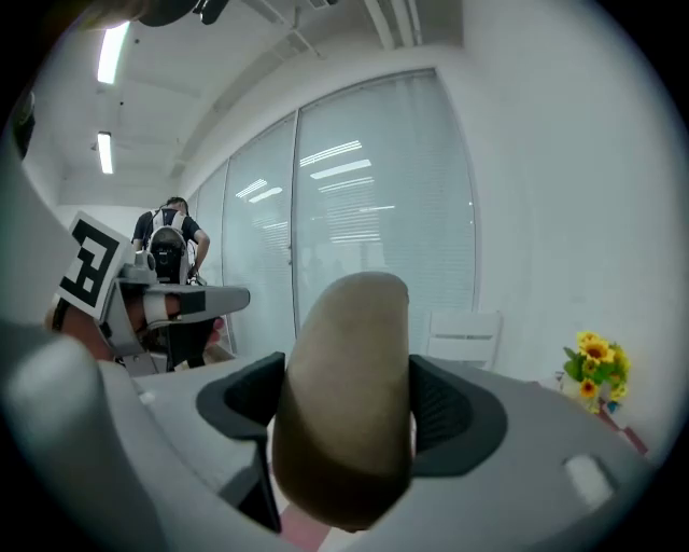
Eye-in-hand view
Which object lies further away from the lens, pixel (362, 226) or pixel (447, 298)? pixel (362, 226)
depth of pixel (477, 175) It's 22.2 inches away.
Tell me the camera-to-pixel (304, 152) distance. Roughly 37.9 inches from the viewpoint.
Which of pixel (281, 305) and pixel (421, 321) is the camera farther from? Pixel (281, 305) is further away.
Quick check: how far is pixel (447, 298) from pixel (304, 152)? Looks like 50.0 inches.
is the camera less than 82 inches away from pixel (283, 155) Yes
